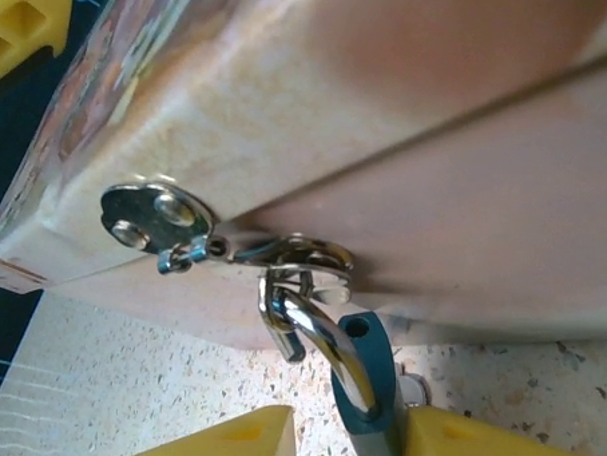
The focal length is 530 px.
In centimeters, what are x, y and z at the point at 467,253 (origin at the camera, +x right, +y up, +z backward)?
(2.4, -0.4, -7.4)

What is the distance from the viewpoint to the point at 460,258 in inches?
3.01

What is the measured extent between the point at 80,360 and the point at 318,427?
0.264 metres

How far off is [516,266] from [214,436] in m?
0.051

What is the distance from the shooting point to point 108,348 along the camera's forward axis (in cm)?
31.9

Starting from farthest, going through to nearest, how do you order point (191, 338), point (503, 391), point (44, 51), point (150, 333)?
point (150, 333)
point (191, 338)
point (44, 51)
point (503, 391)

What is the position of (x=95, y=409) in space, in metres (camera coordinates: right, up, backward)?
(-0.115, -0.101, -0.295)

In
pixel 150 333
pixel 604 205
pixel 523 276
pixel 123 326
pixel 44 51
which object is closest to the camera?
pixel 604 205

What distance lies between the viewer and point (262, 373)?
177 mm

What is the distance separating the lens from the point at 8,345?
0.624 meters

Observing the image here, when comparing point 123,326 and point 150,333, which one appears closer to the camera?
point 150,333

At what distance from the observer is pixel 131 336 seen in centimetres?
29.5

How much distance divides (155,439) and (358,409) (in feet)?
0.535

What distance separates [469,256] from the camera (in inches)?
2.94

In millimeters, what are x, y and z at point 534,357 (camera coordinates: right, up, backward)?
(46, -26, -101)

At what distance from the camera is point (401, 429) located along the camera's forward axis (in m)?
0.092

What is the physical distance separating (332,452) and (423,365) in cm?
3.6

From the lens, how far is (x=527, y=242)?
67mm

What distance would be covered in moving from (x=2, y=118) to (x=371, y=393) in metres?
0.643

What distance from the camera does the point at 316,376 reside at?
0.154 meters

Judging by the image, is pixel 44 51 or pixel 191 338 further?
pixel 191 338

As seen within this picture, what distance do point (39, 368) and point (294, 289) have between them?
433mm
